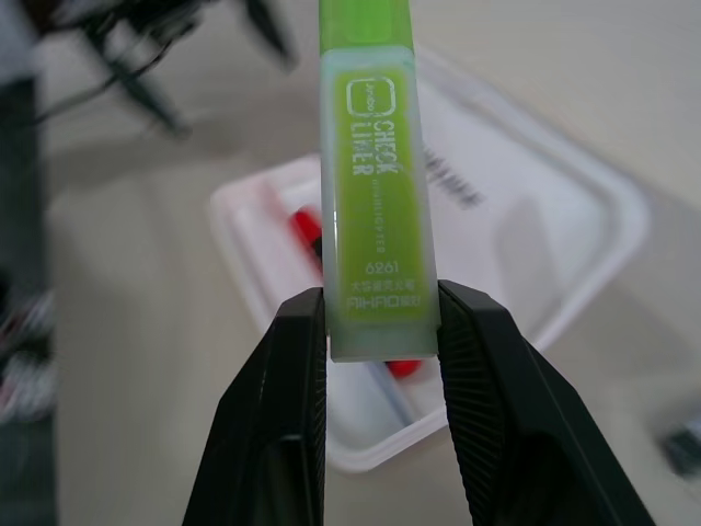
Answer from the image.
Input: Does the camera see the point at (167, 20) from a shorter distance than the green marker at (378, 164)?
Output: No.
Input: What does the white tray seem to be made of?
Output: Plastic
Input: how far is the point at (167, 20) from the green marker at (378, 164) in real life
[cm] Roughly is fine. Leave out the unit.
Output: 23
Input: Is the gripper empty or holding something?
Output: The gripper is holding something between its jaws.
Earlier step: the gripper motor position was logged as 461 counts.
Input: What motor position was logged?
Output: 461 counts
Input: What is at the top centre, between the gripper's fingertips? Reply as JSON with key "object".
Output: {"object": "green highlighter"}
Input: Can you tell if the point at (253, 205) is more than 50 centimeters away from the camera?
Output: No.
